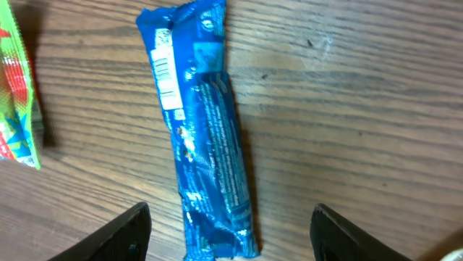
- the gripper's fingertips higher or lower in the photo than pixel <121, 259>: Higher
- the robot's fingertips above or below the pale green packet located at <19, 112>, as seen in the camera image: Below
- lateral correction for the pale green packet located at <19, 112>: Left
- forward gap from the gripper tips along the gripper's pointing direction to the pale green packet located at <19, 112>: 10.2 cm
